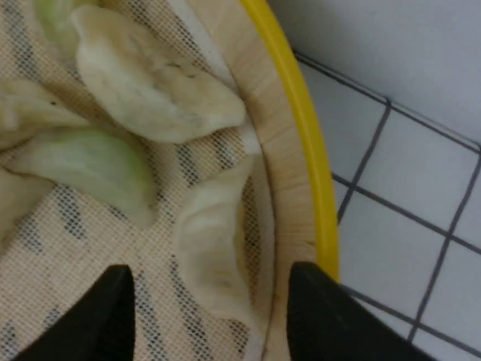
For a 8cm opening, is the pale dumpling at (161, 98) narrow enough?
yes

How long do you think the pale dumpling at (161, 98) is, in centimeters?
4.9

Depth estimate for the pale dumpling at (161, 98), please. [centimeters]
15.3

